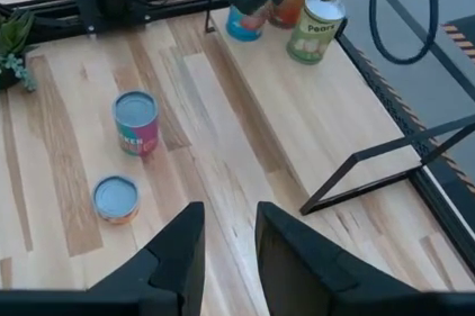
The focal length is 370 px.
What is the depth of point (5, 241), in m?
0.496
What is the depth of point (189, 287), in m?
0.073
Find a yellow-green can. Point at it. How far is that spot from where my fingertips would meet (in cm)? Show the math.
Where the fingertips would meet: pixel (235, 216), depth ≈ 10.9 cm
Yellow-green can: pixel (321, 18), depth ≈ 55.7 cm
Ahead = object depth - fingertip depth = 55.7 - 10.9 = 44.8 cm
Right of the fingertips ≈ 17.6 cm
Down from the fingertips ≈ -22.7 cm
Total distance = sqrt(ahead^2 + right^2 + down^2) = sqrt(44.8^2 + 17.6^2 + (-22.7)^2) = 53.2 cm
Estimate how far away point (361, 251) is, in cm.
53.3
